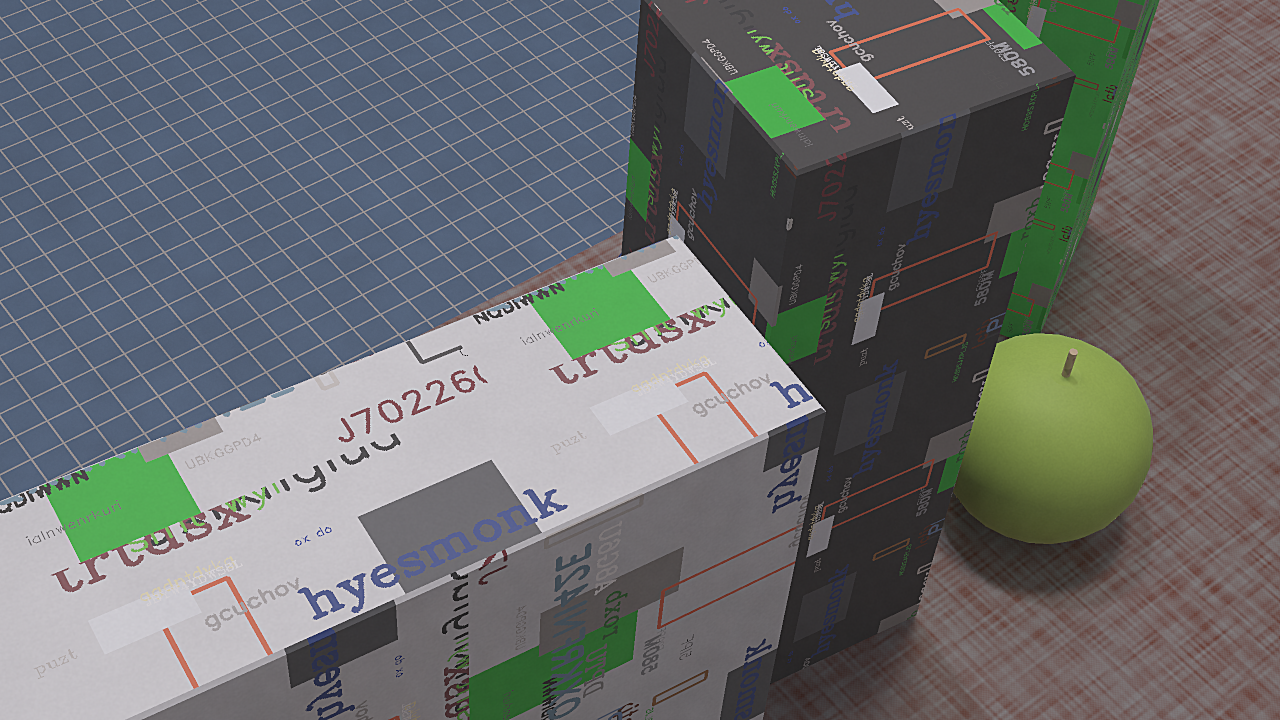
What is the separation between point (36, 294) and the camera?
1.537 meters

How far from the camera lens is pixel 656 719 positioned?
428 millimetres

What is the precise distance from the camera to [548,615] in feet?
1.216

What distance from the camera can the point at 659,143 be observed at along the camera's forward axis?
458mm

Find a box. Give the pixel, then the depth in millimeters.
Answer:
[853,245], 433 millimeters

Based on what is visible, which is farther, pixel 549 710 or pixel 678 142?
pixel 678 142

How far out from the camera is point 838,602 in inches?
21.88

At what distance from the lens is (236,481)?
0.354 metres

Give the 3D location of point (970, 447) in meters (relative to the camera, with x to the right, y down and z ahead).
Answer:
(0.098, 0.026, 0.581)

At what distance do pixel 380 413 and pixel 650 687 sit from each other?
92mm

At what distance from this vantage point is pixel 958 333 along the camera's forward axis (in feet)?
1.587

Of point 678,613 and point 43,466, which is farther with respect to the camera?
point 43,466

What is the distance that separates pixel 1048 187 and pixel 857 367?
17.3 centimetres

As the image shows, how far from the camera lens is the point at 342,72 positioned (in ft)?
5.683

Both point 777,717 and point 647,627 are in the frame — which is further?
point 777,717

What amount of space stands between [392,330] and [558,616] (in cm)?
117.8

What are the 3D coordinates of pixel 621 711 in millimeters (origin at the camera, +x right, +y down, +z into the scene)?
(-4, 75, 416)

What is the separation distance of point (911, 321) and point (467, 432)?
0.144 m
